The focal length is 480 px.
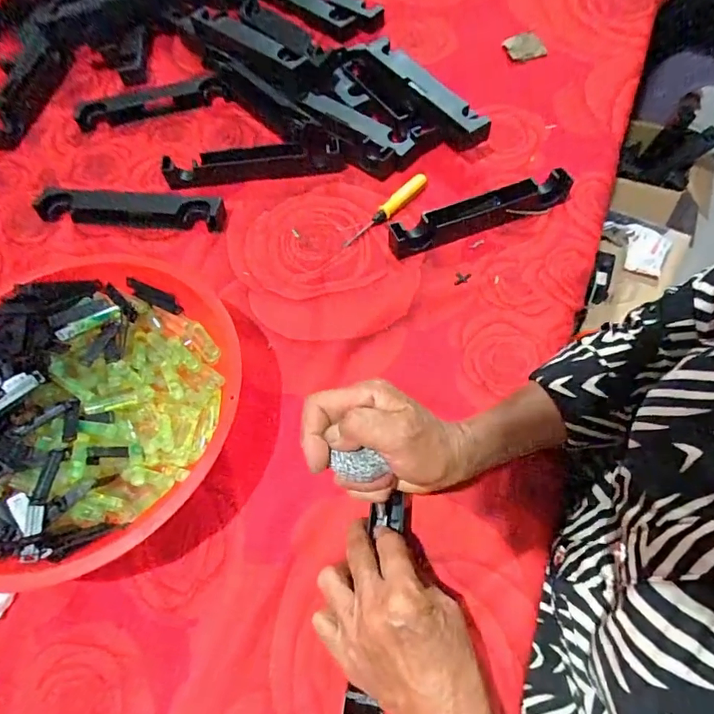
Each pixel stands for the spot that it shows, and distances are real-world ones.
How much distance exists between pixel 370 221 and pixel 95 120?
0.413 m

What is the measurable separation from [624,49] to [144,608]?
85.1 centimetres

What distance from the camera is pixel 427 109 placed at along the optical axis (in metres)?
0.533

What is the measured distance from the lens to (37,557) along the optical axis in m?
0.315

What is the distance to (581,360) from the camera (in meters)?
0.336

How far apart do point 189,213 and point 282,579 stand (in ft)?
1.236

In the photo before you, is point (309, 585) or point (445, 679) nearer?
point (445, 679)

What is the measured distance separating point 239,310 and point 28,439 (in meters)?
0.196

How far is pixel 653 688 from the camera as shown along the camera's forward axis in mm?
186

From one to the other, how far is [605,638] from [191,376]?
12.69 inches

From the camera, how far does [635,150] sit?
1.038m

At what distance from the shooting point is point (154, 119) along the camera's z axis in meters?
0.653

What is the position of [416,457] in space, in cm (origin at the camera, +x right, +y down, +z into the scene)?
(3.5, 5.9, 28.1)

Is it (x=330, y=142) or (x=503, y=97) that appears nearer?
(x=330, y=142)

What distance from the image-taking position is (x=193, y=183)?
541mm

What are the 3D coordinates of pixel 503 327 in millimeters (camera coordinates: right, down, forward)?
(135, -27, 440)

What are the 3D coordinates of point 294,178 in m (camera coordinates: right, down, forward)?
(-0.072, -0.204, 0.546)

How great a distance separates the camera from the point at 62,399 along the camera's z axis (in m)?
0.375

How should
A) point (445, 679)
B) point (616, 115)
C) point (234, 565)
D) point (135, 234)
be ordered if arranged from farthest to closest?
point (616, 115) > point (135, 234) > point (234, 565) > point (445, 679)

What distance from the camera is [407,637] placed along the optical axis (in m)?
0.260

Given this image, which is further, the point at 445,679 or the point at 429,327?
the point at 429,327

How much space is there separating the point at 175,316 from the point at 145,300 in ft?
0.101

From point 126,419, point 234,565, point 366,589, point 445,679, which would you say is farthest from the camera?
point 126,419
